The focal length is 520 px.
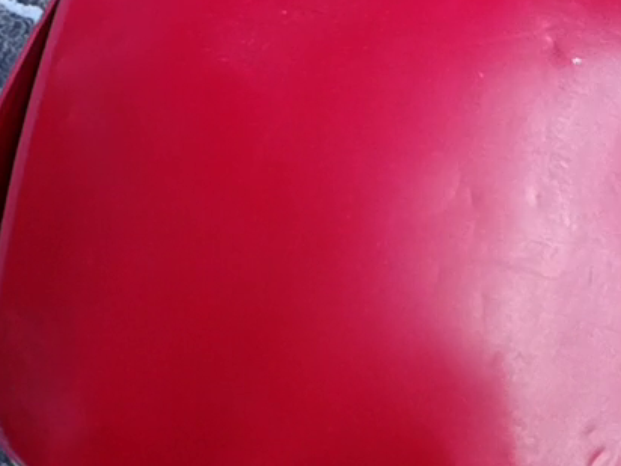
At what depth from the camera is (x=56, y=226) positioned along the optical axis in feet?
0.298

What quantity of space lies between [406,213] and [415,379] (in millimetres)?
31

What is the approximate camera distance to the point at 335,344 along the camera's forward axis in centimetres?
9.3

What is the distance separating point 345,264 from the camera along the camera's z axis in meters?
0.093

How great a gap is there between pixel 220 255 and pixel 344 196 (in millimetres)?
25

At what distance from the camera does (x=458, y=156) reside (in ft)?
0.310

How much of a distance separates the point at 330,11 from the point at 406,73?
0.73 inches

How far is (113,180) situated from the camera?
0.092m

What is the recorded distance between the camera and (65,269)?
0.297 ft

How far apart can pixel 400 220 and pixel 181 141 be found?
0.139ft

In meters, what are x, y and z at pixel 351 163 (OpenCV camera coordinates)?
(0.008, -0.013, 0.094)

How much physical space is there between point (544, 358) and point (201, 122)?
8.1 centimetres

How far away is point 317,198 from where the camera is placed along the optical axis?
0.306 feet

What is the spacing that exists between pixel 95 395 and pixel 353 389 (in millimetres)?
50

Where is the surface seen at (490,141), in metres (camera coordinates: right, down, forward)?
(0.035, -0.018, 0.095)

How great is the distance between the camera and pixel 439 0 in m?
0.095

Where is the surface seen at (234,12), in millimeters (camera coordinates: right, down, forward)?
(-13, -42, 92)

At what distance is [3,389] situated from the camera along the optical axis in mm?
89
